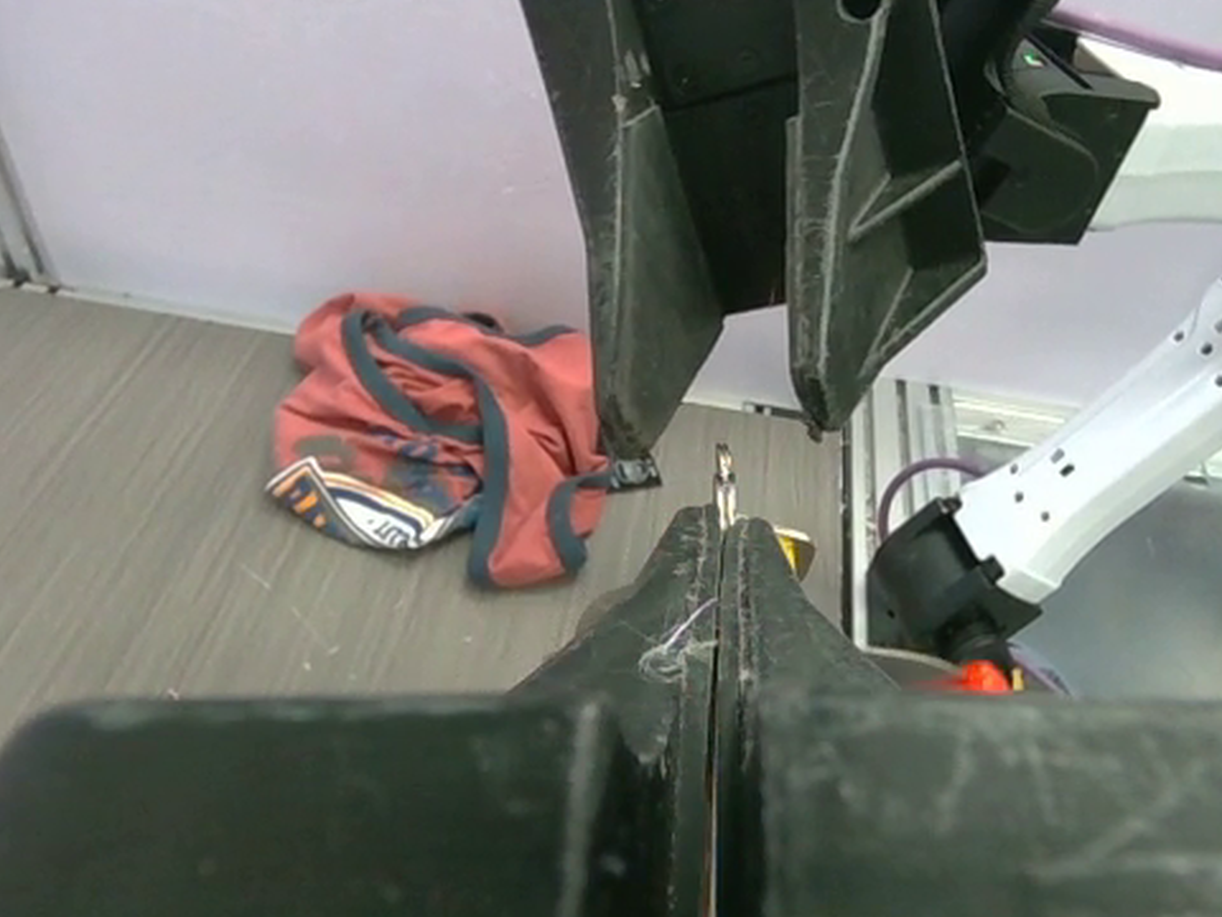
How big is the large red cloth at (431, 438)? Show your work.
Actual span: about 23.3 cm
Endpoints: (279, 410), (604, 471)
Span in the image = sqrt((604 - 279)^2 + (471 - 410)^2) = 331 px
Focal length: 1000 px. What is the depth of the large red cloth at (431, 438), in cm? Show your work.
Distance = focal length * actual span / span in the image = 1000 * 23.3 / 331 = 70.4 cm
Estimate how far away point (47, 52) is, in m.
0.729
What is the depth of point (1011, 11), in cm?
28.7
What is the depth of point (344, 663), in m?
0.606
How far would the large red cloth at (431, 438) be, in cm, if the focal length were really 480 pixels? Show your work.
Distance = focal length * actual span / span in the image = 480 * 23.3 / 331 = 33.8 cm
